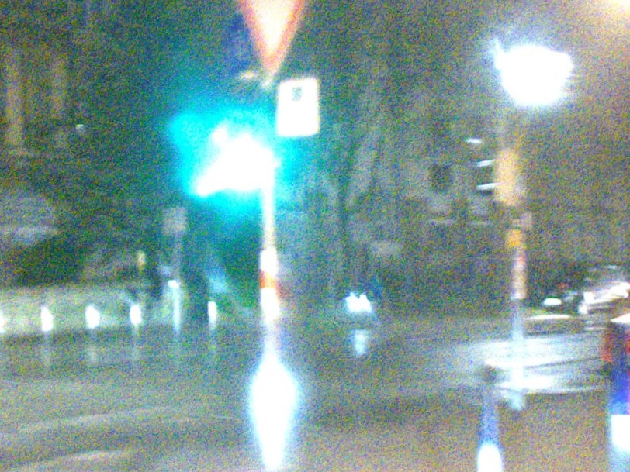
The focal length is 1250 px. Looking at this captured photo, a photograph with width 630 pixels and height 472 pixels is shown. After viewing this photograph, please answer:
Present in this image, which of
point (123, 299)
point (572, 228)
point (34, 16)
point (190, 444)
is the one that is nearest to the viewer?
point (190, 444)

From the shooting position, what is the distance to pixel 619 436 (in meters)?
7.75

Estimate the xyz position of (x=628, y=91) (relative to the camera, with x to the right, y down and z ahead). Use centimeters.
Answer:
(1375, -606, 5758)

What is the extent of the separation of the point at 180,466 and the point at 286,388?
48.8 inches

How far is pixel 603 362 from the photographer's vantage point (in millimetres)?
7838

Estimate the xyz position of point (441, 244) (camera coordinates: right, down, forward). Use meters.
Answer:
(6.31, 0.43, 64.37)

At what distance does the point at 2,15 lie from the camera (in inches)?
1592

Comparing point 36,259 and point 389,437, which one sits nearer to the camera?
point 389,437

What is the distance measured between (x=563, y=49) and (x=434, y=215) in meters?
16.1

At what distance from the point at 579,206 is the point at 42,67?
41191 millimetres

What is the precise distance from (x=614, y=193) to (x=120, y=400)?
65.9 meters

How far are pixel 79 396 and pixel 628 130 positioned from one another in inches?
1794

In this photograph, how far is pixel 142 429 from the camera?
44.2ft

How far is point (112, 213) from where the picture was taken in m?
46.6

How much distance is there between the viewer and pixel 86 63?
150 feet

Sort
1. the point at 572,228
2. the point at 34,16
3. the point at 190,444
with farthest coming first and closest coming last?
1. the point at 572,228
2. the point at 34,16
3. the point at 190,444

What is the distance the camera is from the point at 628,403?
25.5 ft

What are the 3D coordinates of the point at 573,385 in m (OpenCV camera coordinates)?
(1.56, 0.87, 7.80)

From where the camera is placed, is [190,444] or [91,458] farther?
[190,444]

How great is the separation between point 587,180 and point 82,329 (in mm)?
46655

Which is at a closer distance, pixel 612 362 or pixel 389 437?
pixel 612 362

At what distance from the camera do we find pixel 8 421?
46.1ft

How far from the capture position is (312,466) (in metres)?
10.4
